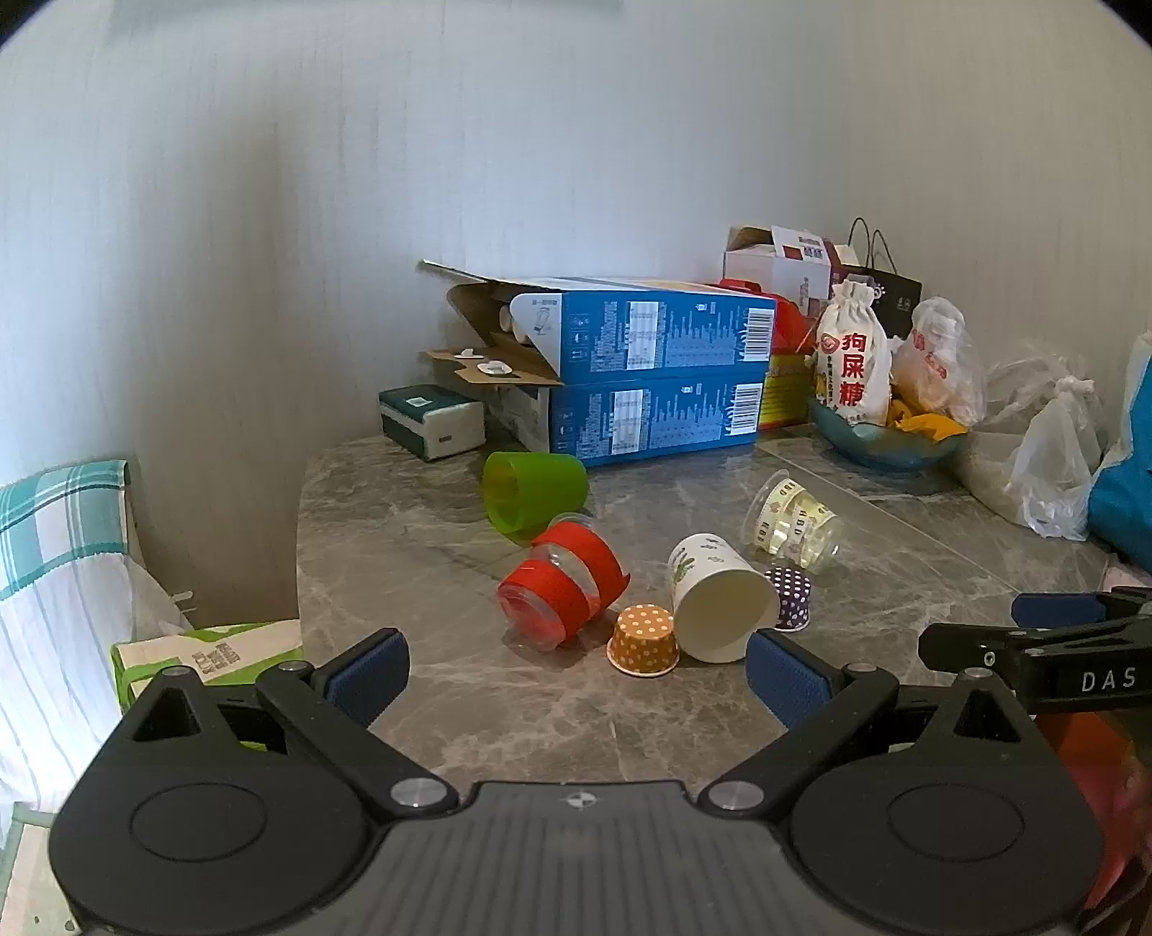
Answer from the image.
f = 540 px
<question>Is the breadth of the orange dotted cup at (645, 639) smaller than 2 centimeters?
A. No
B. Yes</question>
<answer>A.</answer>
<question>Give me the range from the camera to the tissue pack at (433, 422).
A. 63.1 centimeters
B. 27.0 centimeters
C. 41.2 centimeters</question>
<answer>A.</answer>
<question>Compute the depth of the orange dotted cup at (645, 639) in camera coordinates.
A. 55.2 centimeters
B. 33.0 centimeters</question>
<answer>B.</answer>
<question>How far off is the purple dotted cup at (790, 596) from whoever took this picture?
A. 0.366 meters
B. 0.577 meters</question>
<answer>A.</answer>
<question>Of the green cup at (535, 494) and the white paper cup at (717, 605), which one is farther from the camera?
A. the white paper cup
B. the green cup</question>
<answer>B.</answer>
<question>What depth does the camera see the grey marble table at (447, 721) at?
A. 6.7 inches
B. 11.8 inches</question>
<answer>B.</answer>
